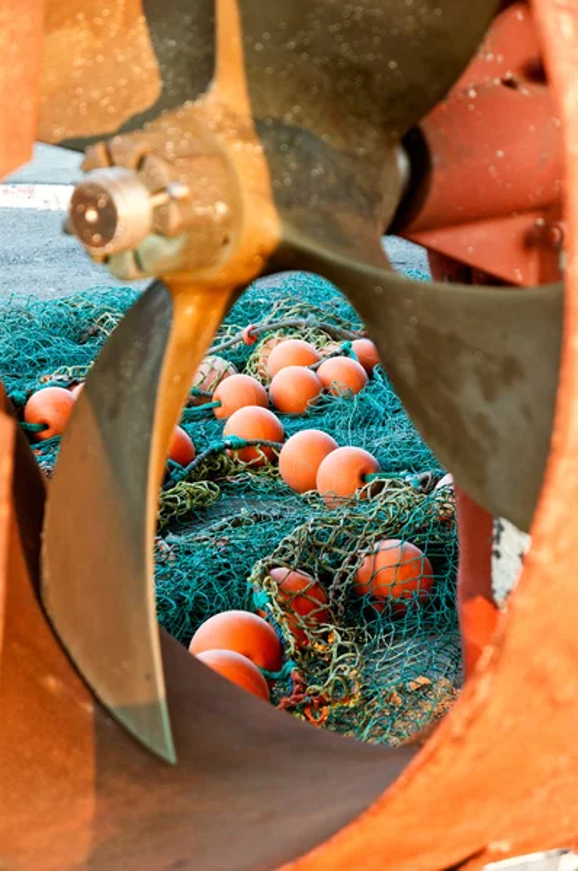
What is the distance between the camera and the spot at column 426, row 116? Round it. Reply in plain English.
2.9 metres.

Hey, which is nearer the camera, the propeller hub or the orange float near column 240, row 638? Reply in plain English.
The propeller hub is closest.

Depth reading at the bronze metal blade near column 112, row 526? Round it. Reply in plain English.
It's 2.9 metres away.

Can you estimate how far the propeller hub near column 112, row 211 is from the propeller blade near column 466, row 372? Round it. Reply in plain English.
About 0.5 metres apart.

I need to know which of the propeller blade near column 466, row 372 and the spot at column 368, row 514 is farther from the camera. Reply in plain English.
The spot at column 368, row 514 is further away.

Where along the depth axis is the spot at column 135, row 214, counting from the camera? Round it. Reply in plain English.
Roughly 2.6 metres from the viewpoint.

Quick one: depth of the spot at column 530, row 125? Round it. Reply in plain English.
Its depth is about 2.9 metres.

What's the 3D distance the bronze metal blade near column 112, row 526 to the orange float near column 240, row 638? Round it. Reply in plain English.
About 1.2 metres apart.

